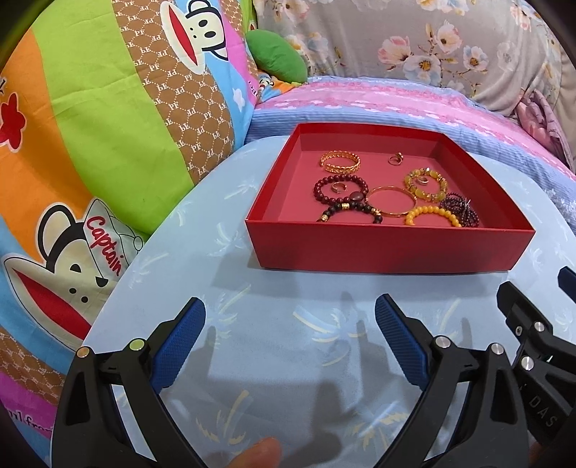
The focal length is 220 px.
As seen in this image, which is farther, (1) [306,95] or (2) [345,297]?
(1) [306,95]

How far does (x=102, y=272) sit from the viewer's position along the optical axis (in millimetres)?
200

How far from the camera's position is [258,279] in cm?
17.0

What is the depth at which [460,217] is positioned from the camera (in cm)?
18.0

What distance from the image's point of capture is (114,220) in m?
0.220

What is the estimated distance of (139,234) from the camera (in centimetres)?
25.2

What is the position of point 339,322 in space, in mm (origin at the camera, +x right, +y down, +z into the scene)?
(35, 59, 137)

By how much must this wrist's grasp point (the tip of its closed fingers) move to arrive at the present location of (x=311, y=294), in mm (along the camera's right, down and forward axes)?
(18, 9, 25)

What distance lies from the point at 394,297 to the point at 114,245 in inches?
12.27

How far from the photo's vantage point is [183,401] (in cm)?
10.1

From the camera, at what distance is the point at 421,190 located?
0.721ft

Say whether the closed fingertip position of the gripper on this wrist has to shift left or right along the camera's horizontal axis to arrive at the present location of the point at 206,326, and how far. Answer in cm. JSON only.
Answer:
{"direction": "left", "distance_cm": 5.9}

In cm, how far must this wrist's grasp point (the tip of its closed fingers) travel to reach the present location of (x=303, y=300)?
2.8

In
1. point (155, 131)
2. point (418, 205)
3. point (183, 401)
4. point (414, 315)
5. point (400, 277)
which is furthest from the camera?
point (155, 131)

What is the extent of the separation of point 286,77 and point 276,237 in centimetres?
87.6

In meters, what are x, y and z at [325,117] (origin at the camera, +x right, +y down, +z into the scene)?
(0.080, -0.249, 0.423)

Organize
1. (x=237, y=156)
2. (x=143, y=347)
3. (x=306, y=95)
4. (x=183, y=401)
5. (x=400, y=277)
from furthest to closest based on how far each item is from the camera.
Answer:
(x=306, y=95), (x=237, y=156), (x=400, y=277), (x=183, y=401), (x=143, y=347)

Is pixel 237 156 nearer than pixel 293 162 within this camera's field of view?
No

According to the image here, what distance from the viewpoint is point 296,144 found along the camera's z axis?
11.74 inches

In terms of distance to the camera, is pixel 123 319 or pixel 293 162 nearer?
pixel 123 319

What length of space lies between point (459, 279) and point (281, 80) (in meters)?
0.920

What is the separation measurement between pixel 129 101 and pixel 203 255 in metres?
0.230

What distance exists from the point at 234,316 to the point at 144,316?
8.4 cm

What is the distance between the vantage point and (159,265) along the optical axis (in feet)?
0.625

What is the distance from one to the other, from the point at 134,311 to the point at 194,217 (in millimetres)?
127

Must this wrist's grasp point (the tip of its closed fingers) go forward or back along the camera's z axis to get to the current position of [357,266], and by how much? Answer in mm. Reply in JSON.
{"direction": "forward", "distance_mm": 25}

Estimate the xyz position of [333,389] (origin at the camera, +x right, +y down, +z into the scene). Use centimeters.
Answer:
(2.7, 9.1, 10.4)
